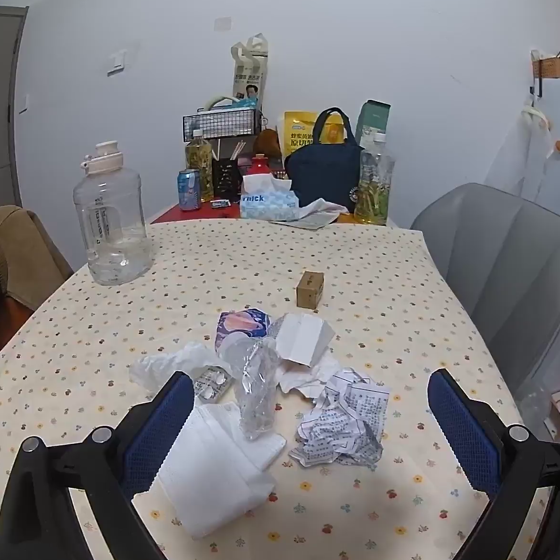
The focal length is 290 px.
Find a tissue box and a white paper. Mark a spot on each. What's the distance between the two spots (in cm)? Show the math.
Tissue box: at (281, 204), depth ≈ 66.3 cm
White paper: at (305, 335), depth ≈ 25.7 cm
Gap in the image plane ≈ 24.8 cm
Depth gap = 66.3 - 25.7 = 40.6 cm
Total distance = √(gap in the image plane² + depth gap²) = √(24.8² + 40.6²) = 47.6 cm
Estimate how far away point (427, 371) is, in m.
0.296
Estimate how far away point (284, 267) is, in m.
0.485
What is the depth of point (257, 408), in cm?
20.1
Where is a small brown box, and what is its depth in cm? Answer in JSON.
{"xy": [310, 285], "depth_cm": 37.8}
